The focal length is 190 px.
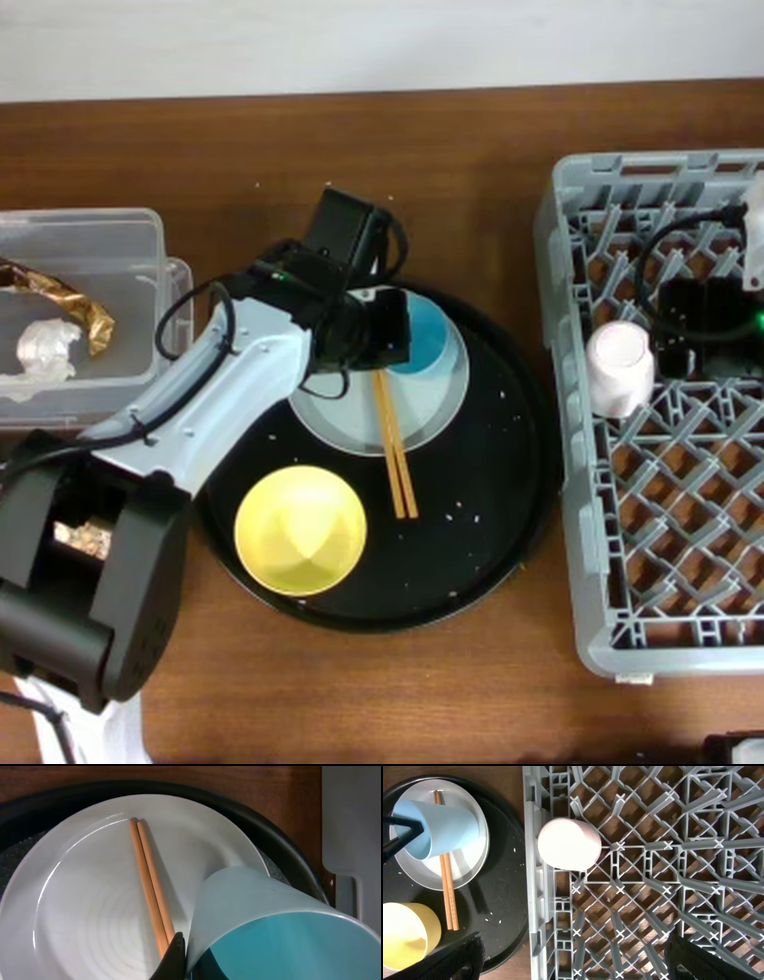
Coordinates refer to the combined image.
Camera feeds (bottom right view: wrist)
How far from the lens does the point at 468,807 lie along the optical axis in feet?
1.079

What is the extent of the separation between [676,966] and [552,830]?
176mm

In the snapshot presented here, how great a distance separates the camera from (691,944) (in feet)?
0.260

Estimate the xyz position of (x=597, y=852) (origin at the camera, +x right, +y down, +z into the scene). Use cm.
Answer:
(3.6, -2.8, 26.8)

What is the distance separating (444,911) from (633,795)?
38.9 centimetres

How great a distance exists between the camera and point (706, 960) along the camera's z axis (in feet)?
0.220

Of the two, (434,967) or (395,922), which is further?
(395,922)

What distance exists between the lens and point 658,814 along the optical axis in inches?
11.60

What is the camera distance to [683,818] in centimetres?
28.5

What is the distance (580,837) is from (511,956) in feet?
0.824

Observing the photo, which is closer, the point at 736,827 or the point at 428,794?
the point at 736,827

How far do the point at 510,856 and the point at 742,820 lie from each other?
1.168ft

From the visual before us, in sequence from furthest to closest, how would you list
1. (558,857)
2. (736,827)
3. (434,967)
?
(736,827) → (558,857) → (434,967)

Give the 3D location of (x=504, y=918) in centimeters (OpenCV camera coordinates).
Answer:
(-12.2, 8.3, 34.7)

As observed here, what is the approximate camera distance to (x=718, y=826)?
282 mm

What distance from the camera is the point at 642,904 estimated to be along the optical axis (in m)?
0.310

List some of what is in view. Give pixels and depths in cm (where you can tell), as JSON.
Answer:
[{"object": "rack", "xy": [668, 885]}, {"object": "pink cup", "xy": [569, 843], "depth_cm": 21.7}, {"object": "blue cup", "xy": [444, 827], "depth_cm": 25.8}]

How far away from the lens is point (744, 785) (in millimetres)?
267
